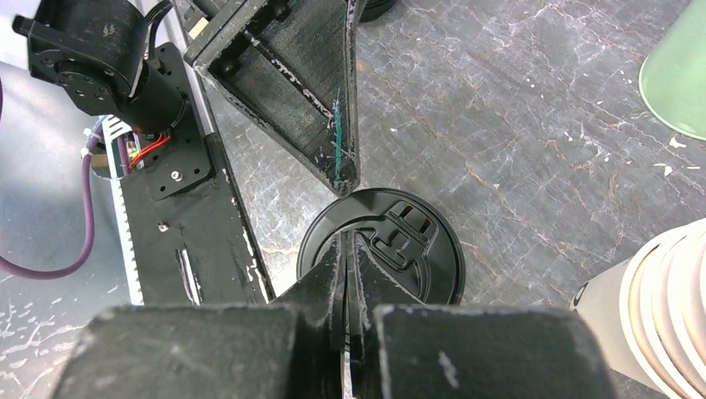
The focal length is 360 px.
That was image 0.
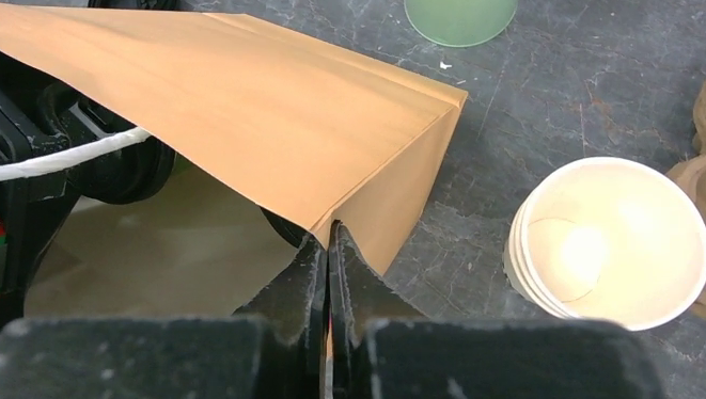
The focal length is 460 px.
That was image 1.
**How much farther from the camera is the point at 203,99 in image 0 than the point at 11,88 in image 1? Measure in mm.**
238 millimetres

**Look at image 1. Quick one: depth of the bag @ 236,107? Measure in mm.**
~174 millimetres

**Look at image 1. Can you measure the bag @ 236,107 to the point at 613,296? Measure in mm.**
~260 millimetres

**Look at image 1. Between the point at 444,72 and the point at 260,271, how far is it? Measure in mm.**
~250 millimetres

